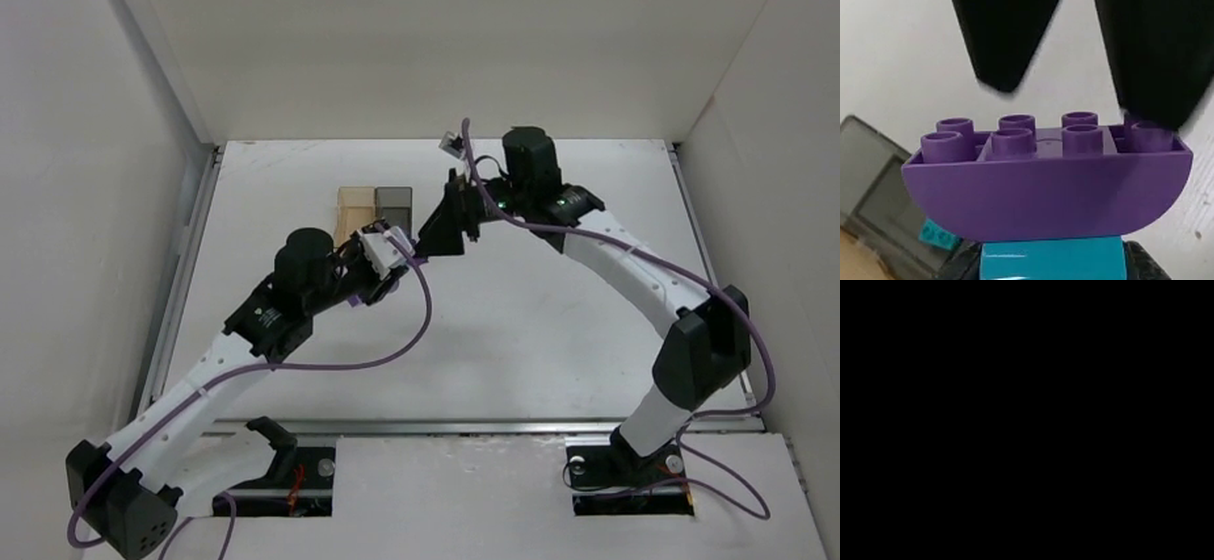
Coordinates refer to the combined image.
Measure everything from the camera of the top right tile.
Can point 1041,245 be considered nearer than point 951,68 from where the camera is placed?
Yes

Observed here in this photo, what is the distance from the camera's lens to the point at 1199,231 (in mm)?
369

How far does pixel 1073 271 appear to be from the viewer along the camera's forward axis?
11.3cm

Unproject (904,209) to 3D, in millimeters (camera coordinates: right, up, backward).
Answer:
(-105, -61, -469)

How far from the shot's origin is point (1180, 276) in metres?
0.360

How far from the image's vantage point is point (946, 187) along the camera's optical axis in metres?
0.118

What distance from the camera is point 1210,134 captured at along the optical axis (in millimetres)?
398

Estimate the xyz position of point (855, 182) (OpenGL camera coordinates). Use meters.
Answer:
(-0.148, -0.038, -0.477)

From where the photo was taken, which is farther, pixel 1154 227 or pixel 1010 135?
pixel 1154 227

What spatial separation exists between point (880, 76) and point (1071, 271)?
46.9 cm

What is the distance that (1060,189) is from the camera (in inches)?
4.60

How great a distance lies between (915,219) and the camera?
0.460 metres

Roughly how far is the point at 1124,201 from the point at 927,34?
46.3 cm

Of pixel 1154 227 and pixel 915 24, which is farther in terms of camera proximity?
pixel 915 24

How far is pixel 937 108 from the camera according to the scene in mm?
504

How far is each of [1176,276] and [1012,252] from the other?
273 mm

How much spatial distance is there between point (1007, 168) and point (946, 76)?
1.353 ft
